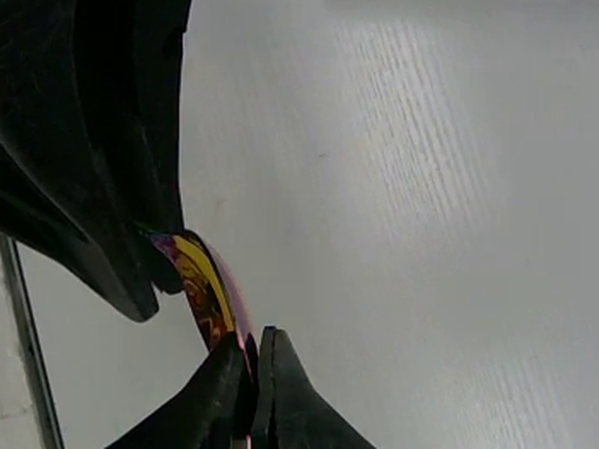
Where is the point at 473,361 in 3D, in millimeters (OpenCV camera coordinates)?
(93, 73, 361)

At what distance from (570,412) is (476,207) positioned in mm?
118

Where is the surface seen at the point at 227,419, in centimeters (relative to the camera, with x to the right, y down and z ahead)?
(-1.0, 2.7, 9.1)

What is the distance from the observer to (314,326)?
14.74 inches

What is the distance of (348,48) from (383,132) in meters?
0.052

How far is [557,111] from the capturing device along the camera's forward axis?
365mm

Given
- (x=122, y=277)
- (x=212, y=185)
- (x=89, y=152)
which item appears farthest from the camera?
(x=212, y=185)

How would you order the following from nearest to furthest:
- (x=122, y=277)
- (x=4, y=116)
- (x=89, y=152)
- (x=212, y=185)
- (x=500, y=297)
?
(x=4, y=116) < (x=89, y=152) < (x=122, y=277) < (x=500, y=297) < (x=212, y=185)

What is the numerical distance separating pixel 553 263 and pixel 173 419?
309mm

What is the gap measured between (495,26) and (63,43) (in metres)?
0.302

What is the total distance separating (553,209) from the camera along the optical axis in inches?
14.24

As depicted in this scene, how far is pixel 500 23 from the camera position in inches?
14.68

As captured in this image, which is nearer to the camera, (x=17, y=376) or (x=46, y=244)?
(x=46, y=244)

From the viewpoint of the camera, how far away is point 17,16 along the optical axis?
10.8 centimetres

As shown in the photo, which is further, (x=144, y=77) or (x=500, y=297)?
(x=500, y=297)

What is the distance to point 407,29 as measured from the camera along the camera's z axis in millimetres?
380

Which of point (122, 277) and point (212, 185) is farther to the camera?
point (212, 185)

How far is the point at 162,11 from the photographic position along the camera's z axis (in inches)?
5.65

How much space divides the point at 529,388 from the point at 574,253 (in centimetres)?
7.5

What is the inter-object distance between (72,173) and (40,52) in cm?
3.6

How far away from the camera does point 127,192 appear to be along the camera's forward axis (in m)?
0.184

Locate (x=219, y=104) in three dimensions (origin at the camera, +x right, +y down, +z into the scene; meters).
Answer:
(-0.046, -0.069, 0.392)

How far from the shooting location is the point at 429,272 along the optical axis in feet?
1.208
